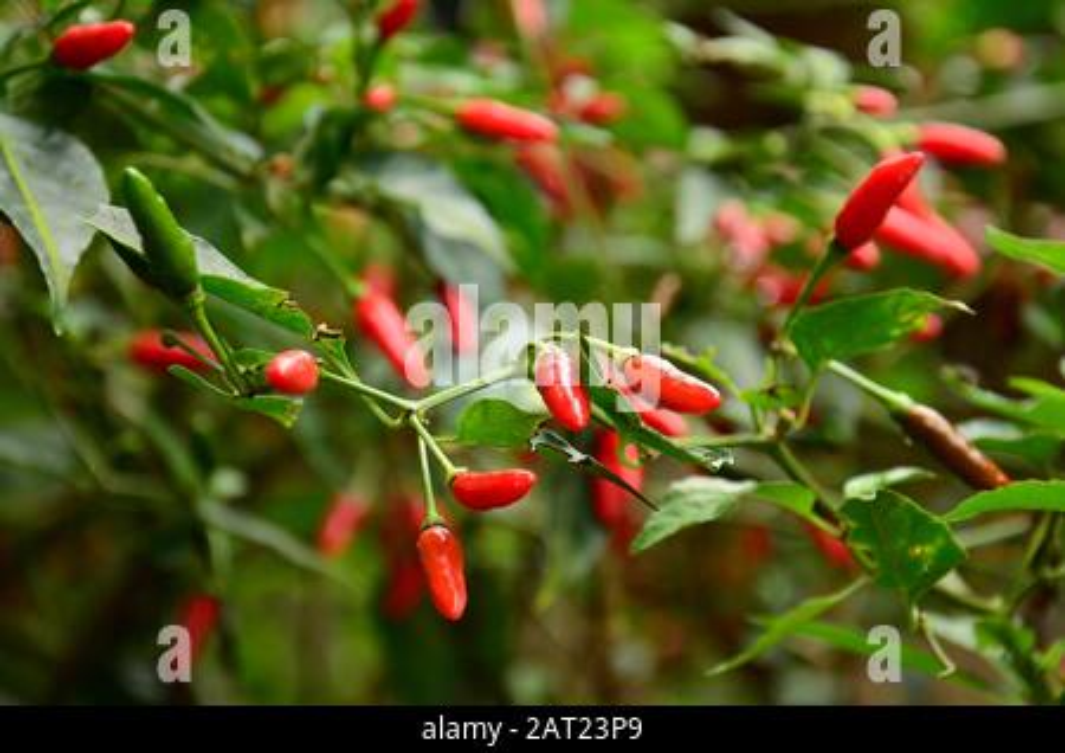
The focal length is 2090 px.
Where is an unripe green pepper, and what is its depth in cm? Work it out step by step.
Pixel: (162, 237)
Edges: (128, 169), (188, 297)
Apparent span = √((188 - 128)² + (297 - 169)²) = 141 px
Actual span ≈ 2.4 cm
Depth = focal length · actual span / apparent span = 2090 · 2.4 / 141 = 35.6 cm
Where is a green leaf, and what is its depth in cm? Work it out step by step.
Pixel: (211, 273)
Edges: (93, 214), (313, 325)
Apparent span = √((313 - 93)² + (325 - 214)²) = 246 px
Actual span ≈ 4.3 cm
Depth = focal length · actual span / apparent span = 2090 · 4.3 / 246 = 36.5 cm
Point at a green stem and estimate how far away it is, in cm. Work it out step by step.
Pixel: (467, 389)
Edges: (415, 408), (521, 368)
Apparent span = √((521 - 415)² + (408 - 368)²) = 113 px
Actual span ≈ 2.0 cm
Depth = focal length · actual span / apparent span = 2090 · 2.0 / 113 = 37.0 cm
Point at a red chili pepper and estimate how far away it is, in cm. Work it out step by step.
Pixel: (391, 335)
Edges: (363, 292), (424, 387)
Apparent span = √((424 - 363)² + (387 - 292)²) = 113 px
Actual span ≈ 2.6 cm
Depth = focal length · actual span / apparent span = 2090 · 2.6 / 113 = 48.1 cm
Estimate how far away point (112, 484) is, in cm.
55.7
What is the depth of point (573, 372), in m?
0.370
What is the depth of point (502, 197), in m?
0.524
